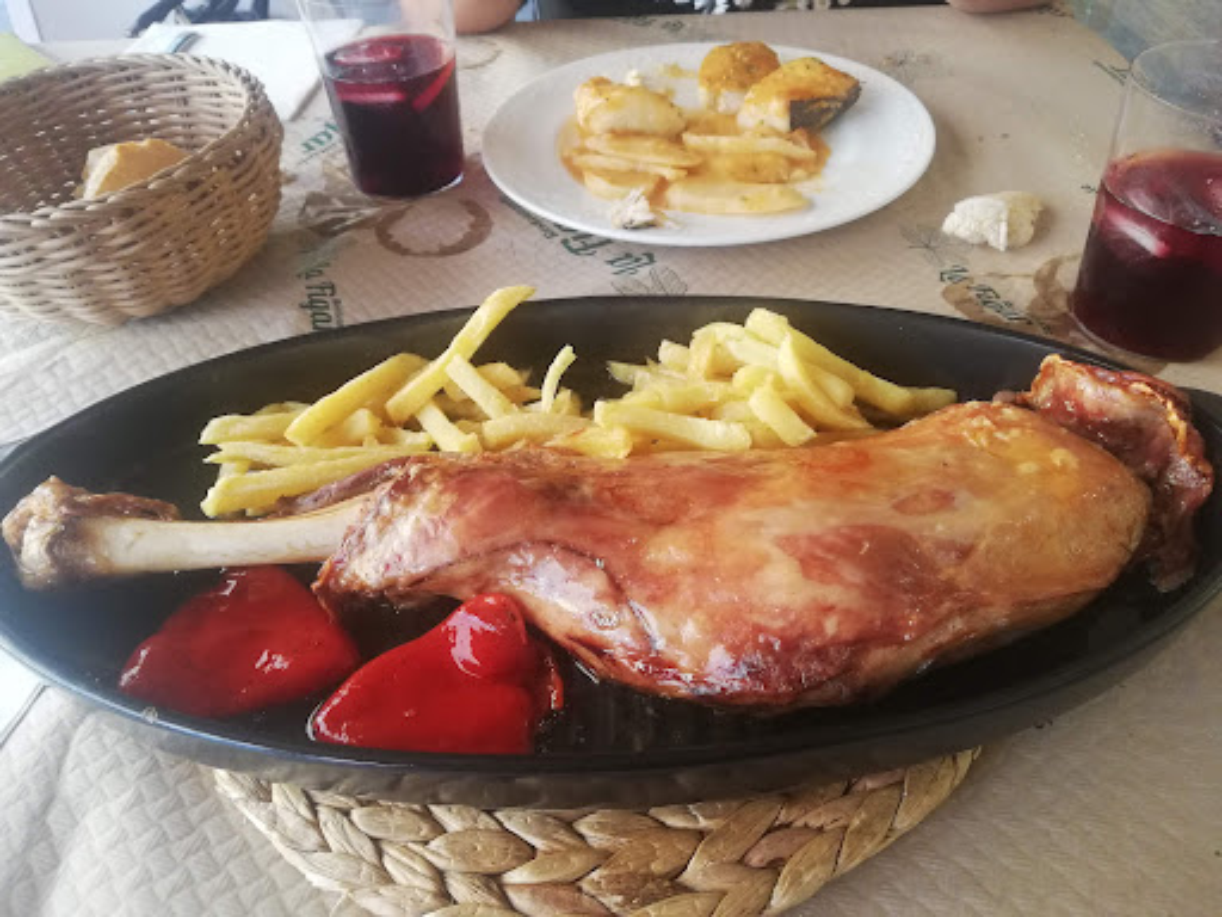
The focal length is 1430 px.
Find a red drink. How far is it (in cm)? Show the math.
Location: (397, 113)
Edge pixels: (375, 39), (421, 192)
Apparent size = √((421 - 375)² + (192 - 39)²) = 160 px
Actual size ≈ 7.8 cm
Distance from the camera = focal length · actual size / apparent size = 1430 · 7.8 / 160 = 69.7 cm
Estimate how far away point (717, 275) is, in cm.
67.0
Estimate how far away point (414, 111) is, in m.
0.696
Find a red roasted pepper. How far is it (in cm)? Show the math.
Location: (449, 688)
Edge pixels: (311, 724), (552, 660)
Apparent size = √((552 - 311)² + (724 - 660)²) = 249 px
Actual size ≈ 7.9 cm
Distance from the camera = focal length · actual size / apparent size = 1430 · 7.9 / 249 = 45.4 cm
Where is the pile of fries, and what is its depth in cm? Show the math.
Location: (552, 416)
Edge pixels: (201, 438), (953, 395)
Apparent size = √((953 - 201)² + (438 - 395)²) = 753 px
Actual size ≈ 27.7 cm
Distance from the camera = focal length · actual size / apparent size = 1430 · 27.7 / 753 = 52.6 cm
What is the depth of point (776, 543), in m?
0.446
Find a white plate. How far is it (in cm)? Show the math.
Location: (838, 192)
Edge pixels: (485, 149), (929, 154)
Apparent size = √((929 - 485)² + (154 - 149)²) = 444 px
Actual size ≈ 21.9 cm
Distance from the camera = focal length · actual size / apparent size = 1430 · 21.9 / 444 = 70.5 cm
